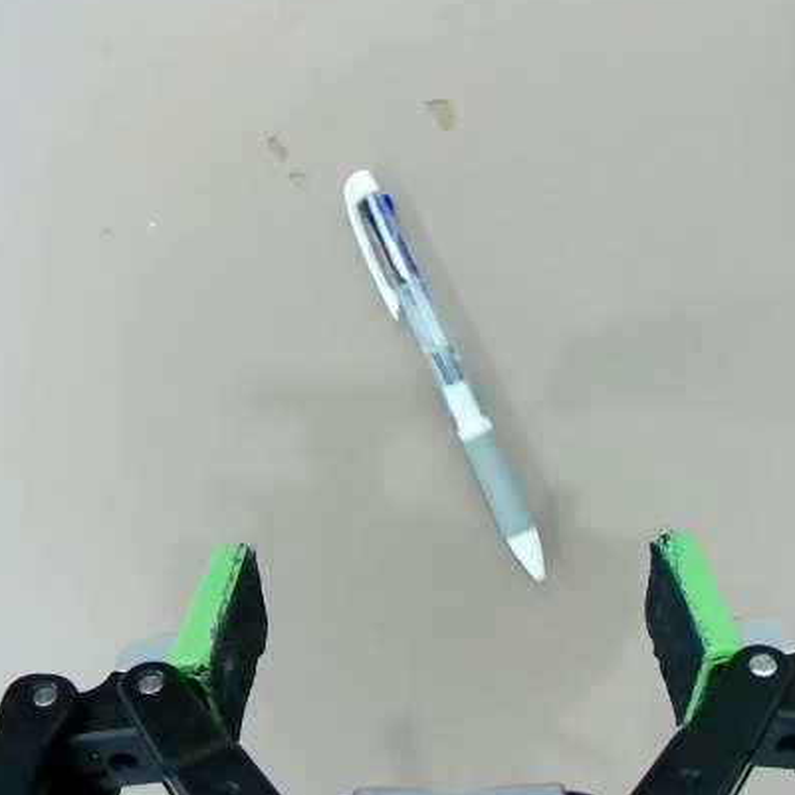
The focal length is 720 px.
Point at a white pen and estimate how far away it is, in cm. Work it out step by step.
Pixel: (441, 355)
Edges: (353, 173), (532, 577)
Apparent span = √((532 - 353)² + (577 - 173)²) = 442 px
Physical span ≈ 14.5 cm
Distance = focal length × physical span / apparent span = 720 × 14.5 / 442 = 23.6 cm
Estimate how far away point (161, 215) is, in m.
0.24
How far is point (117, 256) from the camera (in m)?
0.24
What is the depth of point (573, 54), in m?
0.23
